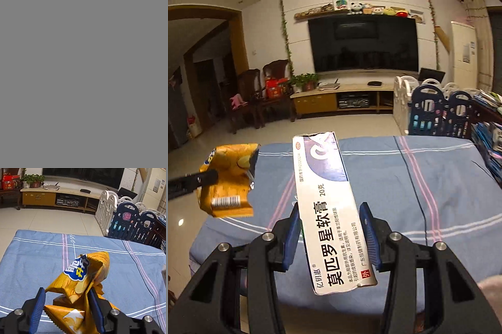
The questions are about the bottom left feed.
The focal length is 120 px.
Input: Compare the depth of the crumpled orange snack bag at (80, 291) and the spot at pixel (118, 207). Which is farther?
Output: spot at pixel (118, 207)
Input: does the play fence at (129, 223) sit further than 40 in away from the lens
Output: Yep
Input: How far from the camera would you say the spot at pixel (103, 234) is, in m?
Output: 1.734
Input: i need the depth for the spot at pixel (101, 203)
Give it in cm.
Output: 192.0
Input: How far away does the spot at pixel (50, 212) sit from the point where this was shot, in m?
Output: 1.960
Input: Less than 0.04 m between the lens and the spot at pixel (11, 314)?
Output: Nope
